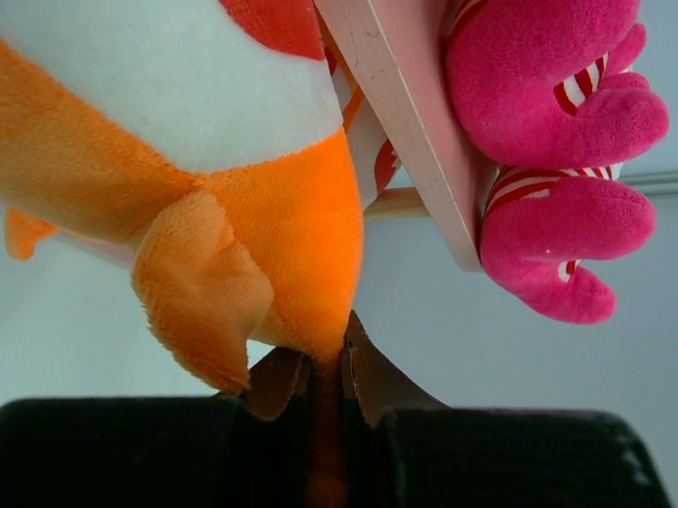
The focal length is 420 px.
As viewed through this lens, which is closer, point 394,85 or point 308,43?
point 308,43

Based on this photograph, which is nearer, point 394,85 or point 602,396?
point 394,85

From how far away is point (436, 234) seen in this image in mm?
795

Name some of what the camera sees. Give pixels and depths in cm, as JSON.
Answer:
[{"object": "orange shark", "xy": [213, 159], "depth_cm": 9.1}]

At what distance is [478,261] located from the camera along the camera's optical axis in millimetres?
258

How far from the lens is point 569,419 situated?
0.109ft

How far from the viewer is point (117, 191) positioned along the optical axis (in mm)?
86

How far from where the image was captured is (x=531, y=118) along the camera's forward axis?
172 millimetres

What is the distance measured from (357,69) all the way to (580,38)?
0.242 ft

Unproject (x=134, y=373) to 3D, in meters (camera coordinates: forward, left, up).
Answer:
(0.441, 0.219, -0.124)

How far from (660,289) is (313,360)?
69.2 cm

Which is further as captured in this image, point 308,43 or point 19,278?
point 19,278

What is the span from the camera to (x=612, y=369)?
580 millimetres

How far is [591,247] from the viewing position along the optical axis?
18.9 centimetres

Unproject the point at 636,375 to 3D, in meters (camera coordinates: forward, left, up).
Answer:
(0.566, -0.410, -0.162)

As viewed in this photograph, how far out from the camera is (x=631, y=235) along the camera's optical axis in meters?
0.177

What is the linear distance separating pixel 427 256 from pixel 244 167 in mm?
714

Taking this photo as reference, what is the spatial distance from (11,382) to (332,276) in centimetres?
37.4
